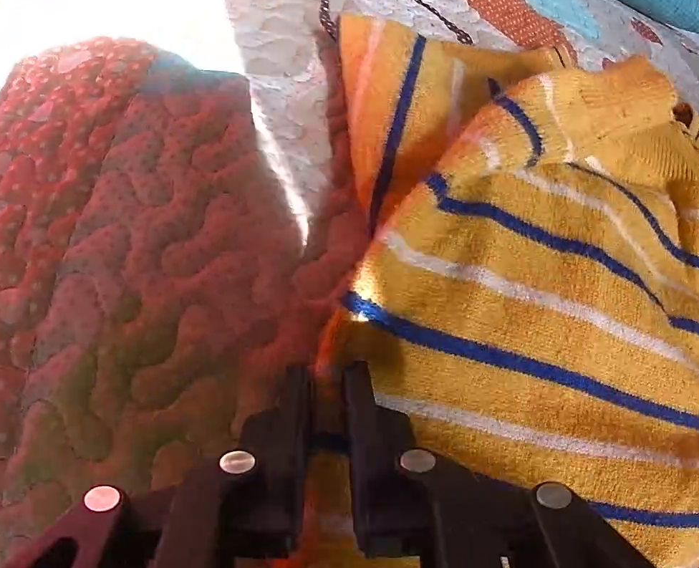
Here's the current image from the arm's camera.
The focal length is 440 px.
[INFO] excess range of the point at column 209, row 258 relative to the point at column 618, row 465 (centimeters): 3.9
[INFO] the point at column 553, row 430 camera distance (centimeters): 10.8
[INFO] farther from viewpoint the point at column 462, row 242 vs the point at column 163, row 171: point at column 163, row 171
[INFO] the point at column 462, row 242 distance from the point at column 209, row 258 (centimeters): 8.2
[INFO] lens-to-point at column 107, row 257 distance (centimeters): 13.4
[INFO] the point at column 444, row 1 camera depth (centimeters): 26.3
